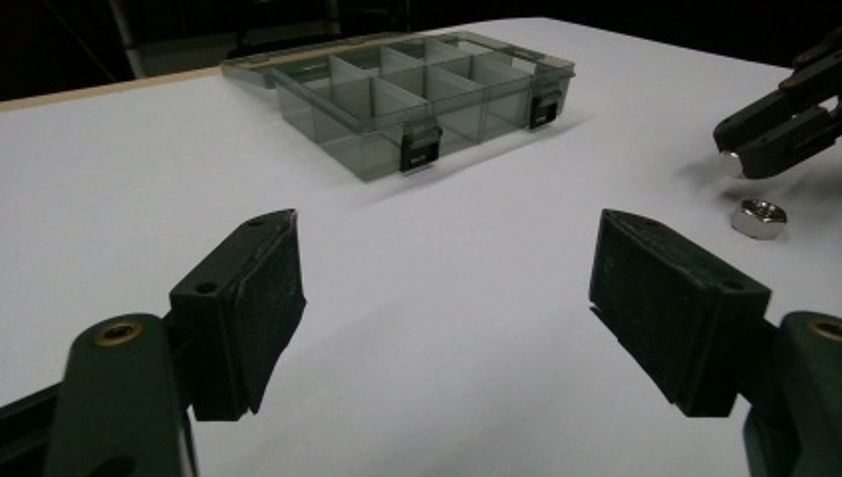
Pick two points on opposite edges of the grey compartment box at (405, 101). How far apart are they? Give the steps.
Real size ≈ 21.6 cm
Opposite edges: (288, 122), (572, 73)
Size in the image = √((572 − 288)² + (122 − 73)²) = 288 px
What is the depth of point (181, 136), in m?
0.312
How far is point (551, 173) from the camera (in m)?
0.282
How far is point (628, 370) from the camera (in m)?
0.163
